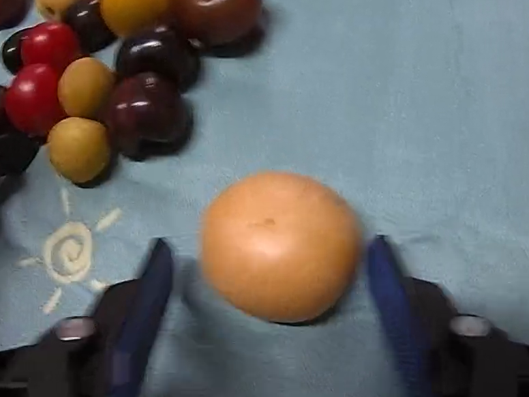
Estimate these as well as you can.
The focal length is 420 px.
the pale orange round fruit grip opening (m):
0.04
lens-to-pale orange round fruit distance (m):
0.10
